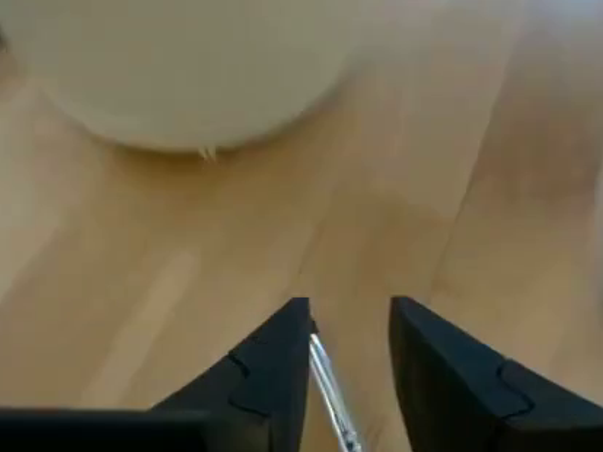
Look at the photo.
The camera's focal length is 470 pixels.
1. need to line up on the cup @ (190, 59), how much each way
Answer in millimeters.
left: 44, up: 58
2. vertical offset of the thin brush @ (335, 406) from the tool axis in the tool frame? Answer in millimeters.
down: 44
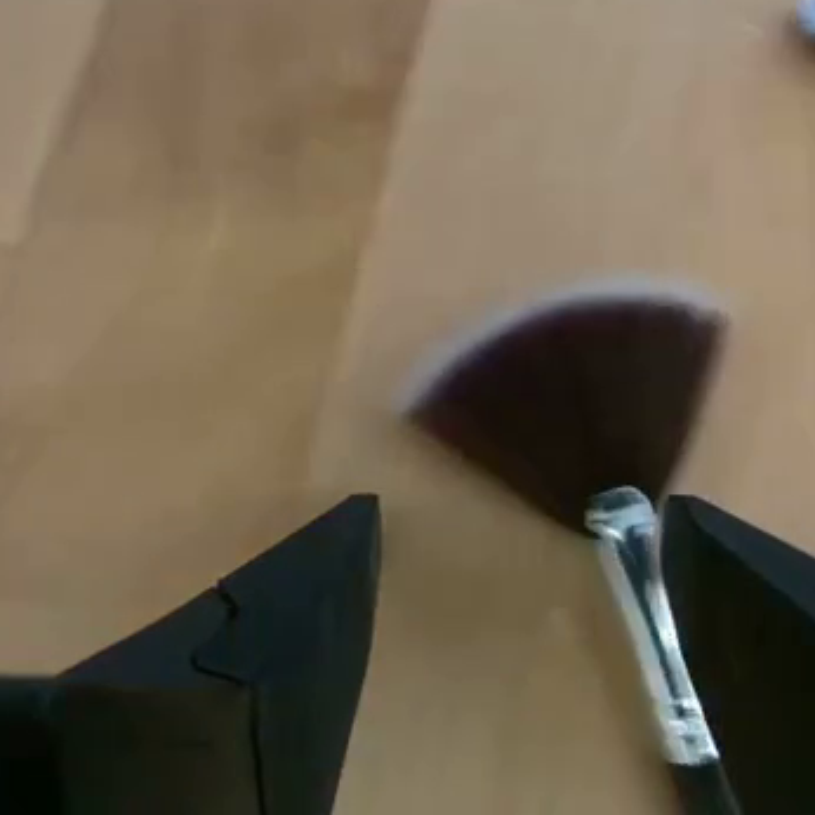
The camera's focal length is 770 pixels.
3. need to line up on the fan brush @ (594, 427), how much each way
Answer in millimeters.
right: 15, up: 11
